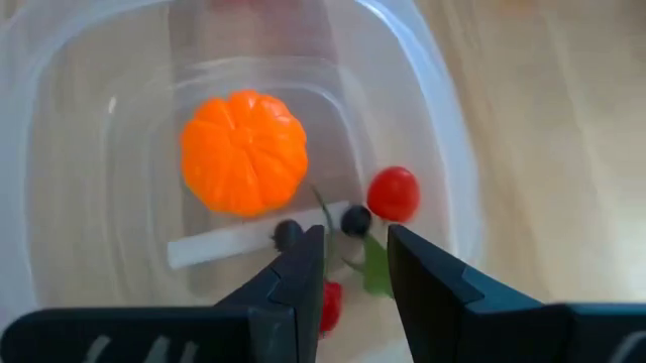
Question: If a cloth is pulled across the picture starting from the left edge, which gets covered first: the orange mandarin near (243,151) or the small red cherry tomato near (393,194)?
1) the small red cherry tomato 2) the orange mandarin
Answer: 2

Question: If the image were rotated 90 degrees clockwise, would the small red cherry tomato near (393,194) be above or below the orange mandarin near (243,151)?
1) below 2) above
Answer: 1

